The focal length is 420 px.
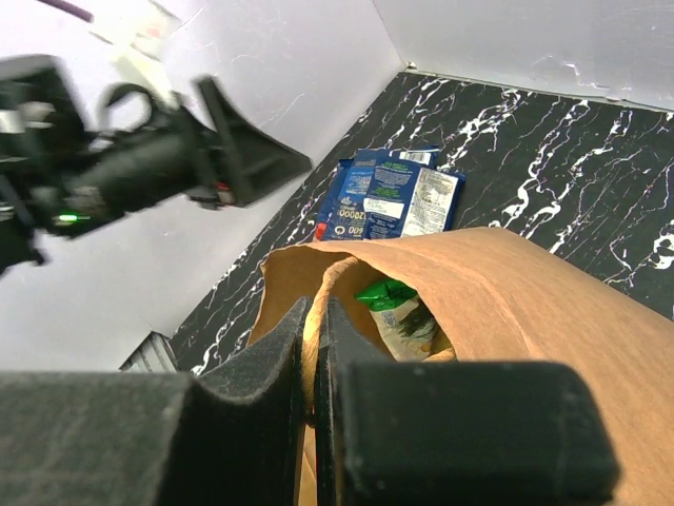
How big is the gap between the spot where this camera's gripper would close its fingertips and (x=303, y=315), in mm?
32

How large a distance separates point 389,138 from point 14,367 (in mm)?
741

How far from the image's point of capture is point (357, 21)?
0.759 m

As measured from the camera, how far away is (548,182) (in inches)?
21.25

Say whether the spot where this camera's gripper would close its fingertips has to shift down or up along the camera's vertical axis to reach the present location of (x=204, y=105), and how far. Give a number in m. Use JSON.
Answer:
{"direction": "up", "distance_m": 0.127}

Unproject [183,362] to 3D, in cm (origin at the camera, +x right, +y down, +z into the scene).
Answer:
(-26.8, 18.3, 71.8)

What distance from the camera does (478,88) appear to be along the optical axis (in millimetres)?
696

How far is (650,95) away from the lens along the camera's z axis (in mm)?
523

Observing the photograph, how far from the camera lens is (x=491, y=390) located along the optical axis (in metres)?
0.033

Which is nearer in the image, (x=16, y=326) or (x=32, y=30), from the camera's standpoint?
(x=32, y=30)

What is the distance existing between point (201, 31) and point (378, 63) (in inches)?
14.00

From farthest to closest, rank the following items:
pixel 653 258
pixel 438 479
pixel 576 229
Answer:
1. pixel 576 229
2. pixel 653 258
3. pixel 438 479

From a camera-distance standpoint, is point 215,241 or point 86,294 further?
point 215,241

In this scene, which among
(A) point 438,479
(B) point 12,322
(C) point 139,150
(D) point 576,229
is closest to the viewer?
(A) point 438,479

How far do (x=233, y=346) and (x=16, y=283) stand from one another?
1.111 feet

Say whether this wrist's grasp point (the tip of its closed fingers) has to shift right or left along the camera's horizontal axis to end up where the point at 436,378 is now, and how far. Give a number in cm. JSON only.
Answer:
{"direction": "right", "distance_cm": 1.6}

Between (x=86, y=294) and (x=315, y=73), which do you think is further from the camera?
(x=315, y=73)

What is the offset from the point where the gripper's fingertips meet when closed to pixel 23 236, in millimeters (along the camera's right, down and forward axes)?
(-204, -30, 127)

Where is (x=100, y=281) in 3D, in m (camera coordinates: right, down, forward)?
(-0.400, 0.042, 0.693)

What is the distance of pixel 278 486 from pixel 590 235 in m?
0.516

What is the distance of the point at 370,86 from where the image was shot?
829 mm

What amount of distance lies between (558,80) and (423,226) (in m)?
0.302

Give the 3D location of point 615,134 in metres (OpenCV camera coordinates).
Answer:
(0.356, -0.157, 0.526)

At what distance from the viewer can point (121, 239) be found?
683 mm

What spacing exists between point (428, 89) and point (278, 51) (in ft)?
0.910

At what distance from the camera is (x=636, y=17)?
473 millimetres

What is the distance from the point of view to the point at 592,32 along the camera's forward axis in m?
0.521
